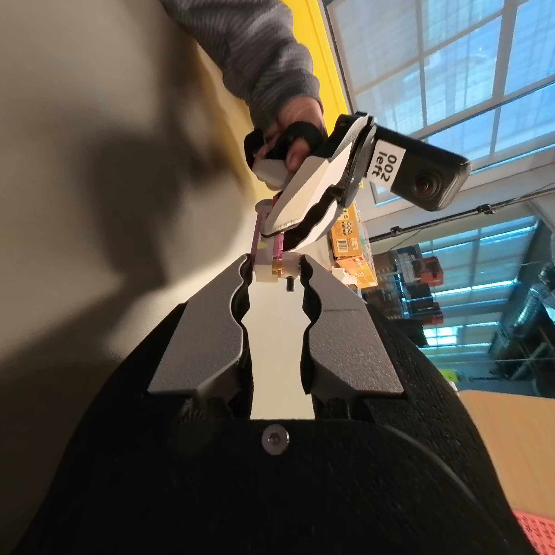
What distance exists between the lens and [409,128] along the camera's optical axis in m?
2.731

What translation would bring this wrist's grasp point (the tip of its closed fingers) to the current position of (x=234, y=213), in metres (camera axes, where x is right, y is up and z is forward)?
(-0.041, 0.047, 0.068)

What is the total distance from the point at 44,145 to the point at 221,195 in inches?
4.71

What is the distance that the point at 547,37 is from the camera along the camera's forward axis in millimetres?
2062

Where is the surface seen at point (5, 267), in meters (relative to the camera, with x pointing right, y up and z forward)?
(-0.098, 0.004, 0.084)

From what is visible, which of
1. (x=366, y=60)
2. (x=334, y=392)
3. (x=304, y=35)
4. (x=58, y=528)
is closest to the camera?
(x=58, y=528)

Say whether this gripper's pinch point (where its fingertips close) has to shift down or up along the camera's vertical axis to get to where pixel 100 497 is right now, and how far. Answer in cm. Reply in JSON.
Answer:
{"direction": "down", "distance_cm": 5.4}

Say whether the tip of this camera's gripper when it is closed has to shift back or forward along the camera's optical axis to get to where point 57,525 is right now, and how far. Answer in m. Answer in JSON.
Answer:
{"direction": "back", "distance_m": 0.111}

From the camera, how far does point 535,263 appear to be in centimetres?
371.5

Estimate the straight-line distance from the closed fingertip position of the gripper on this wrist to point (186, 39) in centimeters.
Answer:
22.9

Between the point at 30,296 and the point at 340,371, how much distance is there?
0.380 feet

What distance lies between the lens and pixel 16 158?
0.093 m

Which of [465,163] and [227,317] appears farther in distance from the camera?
[465,163]

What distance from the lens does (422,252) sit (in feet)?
13.822

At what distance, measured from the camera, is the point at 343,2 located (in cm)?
200.9

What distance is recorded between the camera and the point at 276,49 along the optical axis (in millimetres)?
195

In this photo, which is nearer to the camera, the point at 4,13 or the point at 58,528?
the point at 58,528

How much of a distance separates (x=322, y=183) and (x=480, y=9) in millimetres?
3324

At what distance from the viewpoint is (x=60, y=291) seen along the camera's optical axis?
97 mm

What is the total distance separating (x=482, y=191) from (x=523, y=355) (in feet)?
11.163

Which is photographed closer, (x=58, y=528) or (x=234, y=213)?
(x=58, y=528)

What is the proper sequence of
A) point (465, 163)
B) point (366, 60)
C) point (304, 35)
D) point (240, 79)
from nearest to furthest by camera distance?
point (465, 163) < point (240, 79) < point (304, 35) < point (366, 60)

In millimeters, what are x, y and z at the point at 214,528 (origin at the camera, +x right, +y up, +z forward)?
(-11, -42, 39)

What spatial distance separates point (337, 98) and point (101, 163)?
0.299 m

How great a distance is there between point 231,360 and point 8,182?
11.1 cm

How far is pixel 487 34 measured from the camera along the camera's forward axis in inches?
82.00

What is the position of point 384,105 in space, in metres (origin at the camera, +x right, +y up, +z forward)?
(1.177, 1.899, 2.573)
